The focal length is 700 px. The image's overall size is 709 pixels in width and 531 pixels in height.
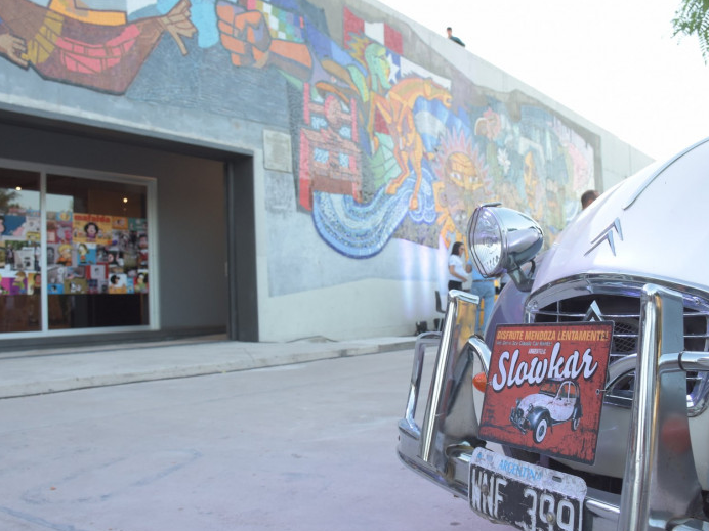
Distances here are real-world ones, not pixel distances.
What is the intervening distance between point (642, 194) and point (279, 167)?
9.32 m

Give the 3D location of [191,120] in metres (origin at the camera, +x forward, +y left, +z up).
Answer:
(9.91, 2.28, 2.04)

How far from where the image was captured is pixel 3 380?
22.0 ft

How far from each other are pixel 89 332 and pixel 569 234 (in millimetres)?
9724

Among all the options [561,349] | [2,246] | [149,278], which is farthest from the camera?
[149,278]

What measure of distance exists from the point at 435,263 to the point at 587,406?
13.0m

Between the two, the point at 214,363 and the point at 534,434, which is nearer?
the point at 534,434

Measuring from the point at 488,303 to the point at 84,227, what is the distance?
21.2ft

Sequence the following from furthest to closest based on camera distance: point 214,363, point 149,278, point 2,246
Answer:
point 149,278 > point 2,246 > point 214,363

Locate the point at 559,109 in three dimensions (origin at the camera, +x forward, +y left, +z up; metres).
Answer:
(21.57, -6.36, 4.82)

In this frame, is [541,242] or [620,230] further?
[541,242]

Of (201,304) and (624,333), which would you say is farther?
(201,304)

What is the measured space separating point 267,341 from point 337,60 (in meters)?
5.16

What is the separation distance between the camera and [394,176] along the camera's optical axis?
1359 cm

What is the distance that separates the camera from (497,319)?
2.66 m

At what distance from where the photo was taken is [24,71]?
8.19 m

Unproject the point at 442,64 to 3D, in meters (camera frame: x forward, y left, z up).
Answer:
(15.49, -1.94, 4.44)

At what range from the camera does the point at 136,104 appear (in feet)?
30.5

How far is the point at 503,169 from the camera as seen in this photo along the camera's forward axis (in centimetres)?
1780

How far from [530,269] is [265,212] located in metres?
8.58

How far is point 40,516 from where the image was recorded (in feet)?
10.2

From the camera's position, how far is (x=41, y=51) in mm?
8347

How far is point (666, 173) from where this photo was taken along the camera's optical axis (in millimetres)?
2106
